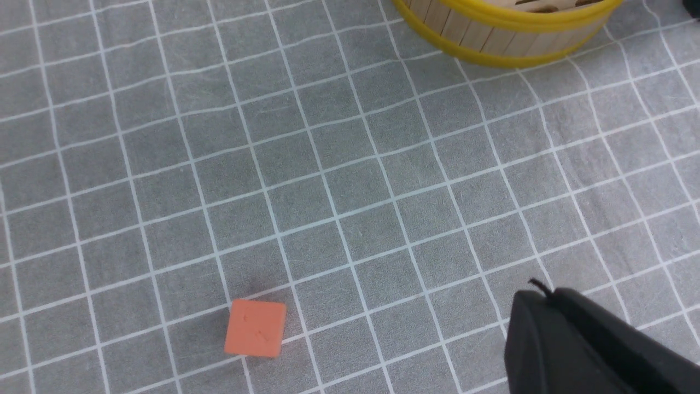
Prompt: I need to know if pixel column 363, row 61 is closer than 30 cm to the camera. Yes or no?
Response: no

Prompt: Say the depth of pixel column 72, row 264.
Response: 37.6 cm

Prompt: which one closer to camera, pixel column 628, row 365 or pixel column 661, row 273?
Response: pixel column 628, row 365

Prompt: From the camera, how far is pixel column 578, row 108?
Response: 43.6 cm

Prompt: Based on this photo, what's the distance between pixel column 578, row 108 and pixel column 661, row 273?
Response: 15.4 cm

